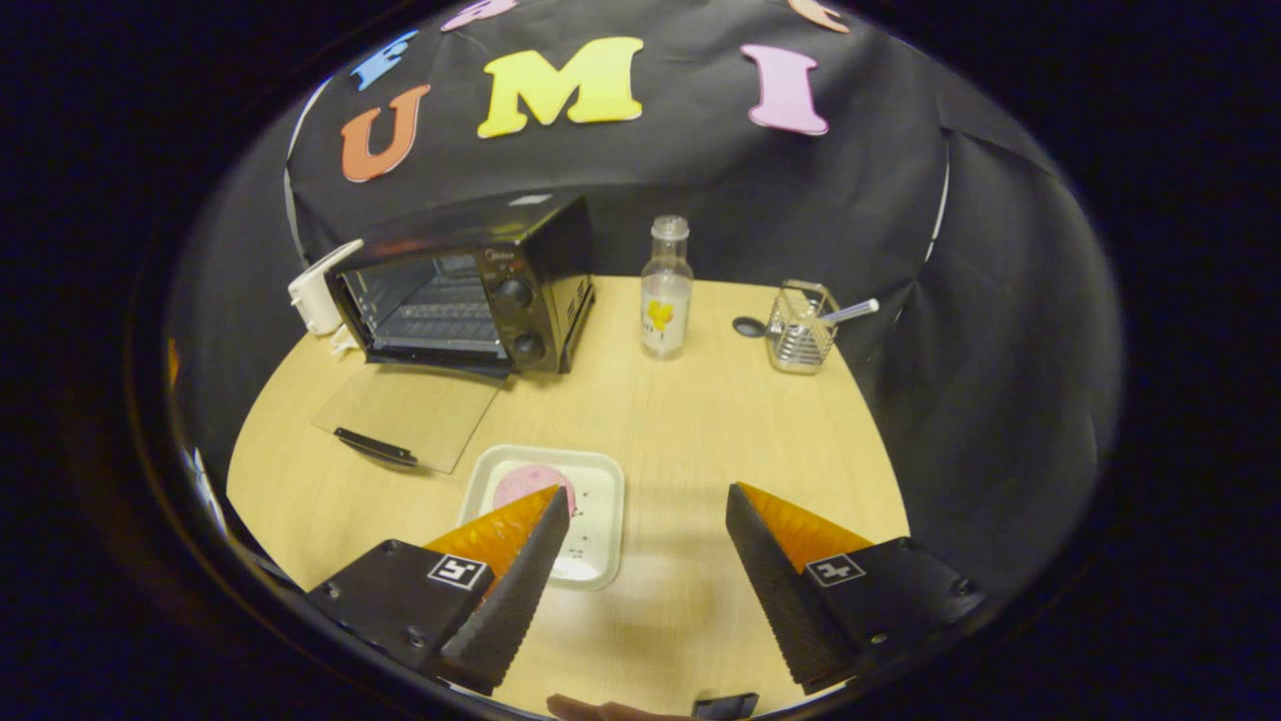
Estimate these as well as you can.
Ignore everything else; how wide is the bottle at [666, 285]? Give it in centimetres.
roughly 6.3 cm

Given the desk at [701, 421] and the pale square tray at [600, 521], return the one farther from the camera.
the desk

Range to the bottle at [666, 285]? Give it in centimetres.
roughly 37.3 cm

